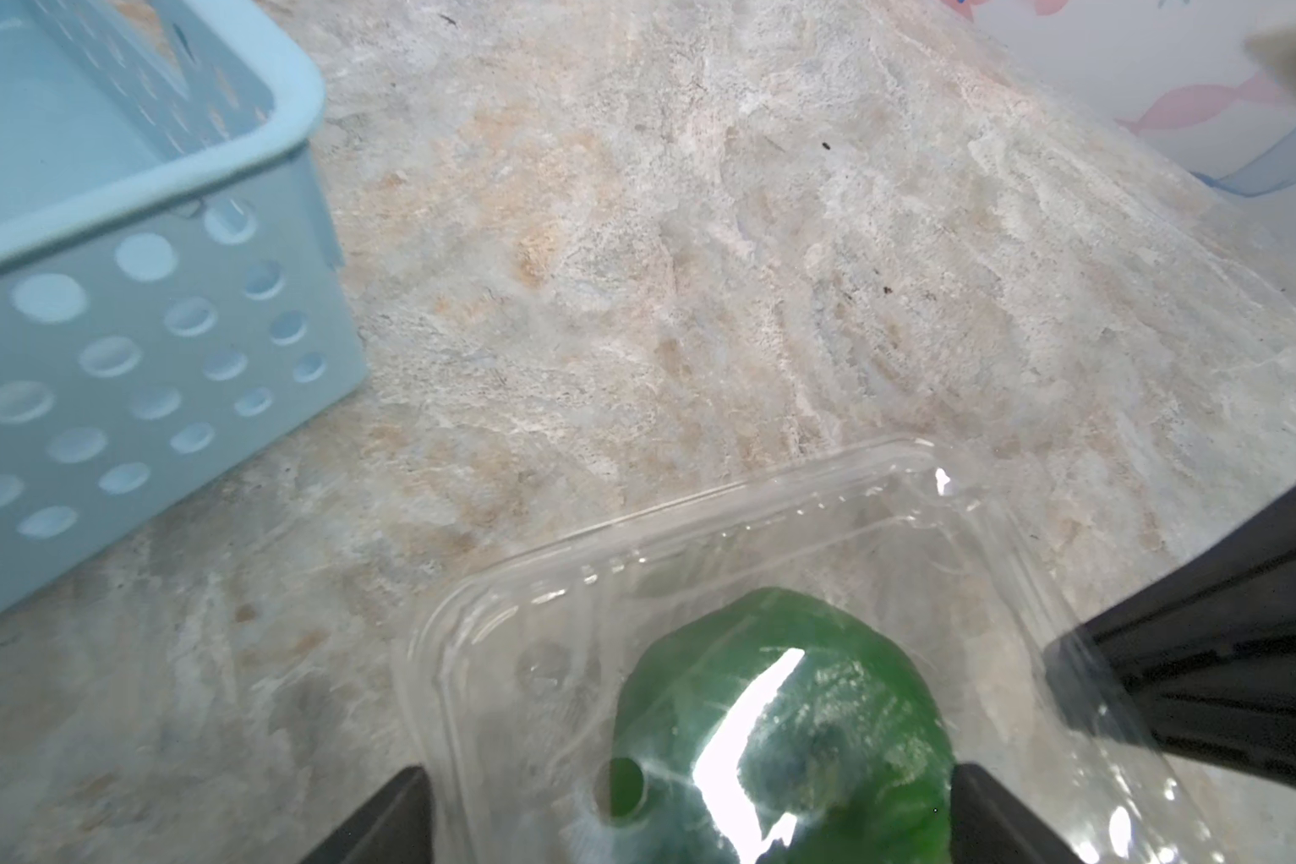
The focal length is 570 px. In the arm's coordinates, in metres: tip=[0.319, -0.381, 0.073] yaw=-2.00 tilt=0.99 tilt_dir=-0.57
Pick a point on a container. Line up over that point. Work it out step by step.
Container: pixel (867, 527)
Spot straight below the gripper: (690, 785)
Error right in the picture ≈ 0.077 m
Error up in the picture ≈ 0.078 m
Picture right, in the arm's axes = (cos(yaw), sin(yaw)) = (cos(-2.00), sin(-2.00)) = (-0.416, -0.909)
Picture up, in the arm's axes = (-sin(yaw), cos(yaw)) = (0.909, -0.416)
Move = error right * picture right + error up * picture up = 0.077 * (-0.416, -0.909) + 0.078 * (0.909, -0.416) = (0.039, -0.102) m
New position = tip + move = (0.319, -0.381) + (0.039, -0.102) = (0.358, -0.483) m
Length of the move = sqrt(0.039^2 + (-0.102)^2) = 0.109 m
Lined up before the move (within 0.02 m)? 0.109 >= 0.02, so no
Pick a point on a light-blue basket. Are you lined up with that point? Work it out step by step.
Light-blue basket: pixel (123, 319)
Spot straight below the gripper: (690, 785)
Error right in the picture ≈ -0.112 m
Error up in the picture ≈ 0.073 m
Picture right, in the arm's axes = (cos(yaw), sin(yaw)) = (cos(-2.00), sin(-2.00)) = (-0.416, -0.909)
Picture up, in the arm's axes = (-sin(yaw), cos(yaw)) = (0.909, -0.416)
Move = error right * picture right + error up * picture up = -0.112 * (-0.416, -0.909) + 0.073 * (0.909, -0.416) = (0.113, 0.071) m
New position = tip + move = (0.319, -0.381) + (0.113, 0.071) = (0.432, -0.310) m
Length of the move = sqrt(0.113^2 + 0.071^2) = 0.133 m
Lined up (within 0.02 m)? 0.133 >= 0.02, so no
